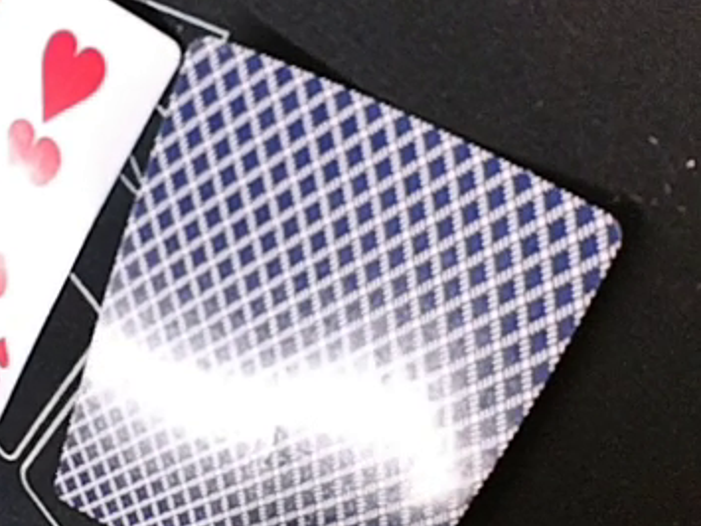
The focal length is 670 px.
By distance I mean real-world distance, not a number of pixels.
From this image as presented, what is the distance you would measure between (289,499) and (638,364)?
52 mm

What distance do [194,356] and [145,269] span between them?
1.5cm

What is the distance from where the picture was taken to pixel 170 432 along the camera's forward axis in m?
0.100

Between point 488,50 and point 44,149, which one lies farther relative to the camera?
point 44,149

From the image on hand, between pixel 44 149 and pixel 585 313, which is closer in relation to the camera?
pixel 585 313

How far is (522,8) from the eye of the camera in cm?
7.8

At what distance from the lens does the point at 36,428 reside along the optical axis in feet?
0.378

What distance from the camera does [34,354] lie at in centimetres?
11.2

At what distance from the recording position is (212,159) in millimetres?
91

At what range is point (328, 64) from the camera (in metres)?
0.087

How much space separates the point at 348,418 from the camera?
8.9cm

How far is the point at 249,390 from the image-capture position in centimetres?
9.4

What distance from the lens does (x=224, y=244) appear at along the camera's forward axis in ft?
0.303

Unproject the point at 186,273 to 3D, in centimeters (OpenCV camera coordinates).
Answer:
(-2.4, 0.2, 9.5)

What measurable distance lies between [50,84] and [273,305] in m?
0.053

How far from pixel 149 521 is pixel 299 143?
0.225ft

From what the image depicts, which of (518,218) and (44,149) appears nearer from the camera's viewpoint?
(518,218)

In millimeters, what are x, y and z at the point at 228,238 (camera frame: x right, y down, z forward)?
(-17, -3, 92)

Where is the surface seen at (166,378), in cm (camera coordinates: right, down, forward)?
(-2.8, 1.8, 9.9)

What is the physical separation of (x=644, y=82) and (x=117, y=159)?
76 mm

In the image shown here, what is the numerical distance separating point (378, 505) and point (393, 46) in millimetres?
61
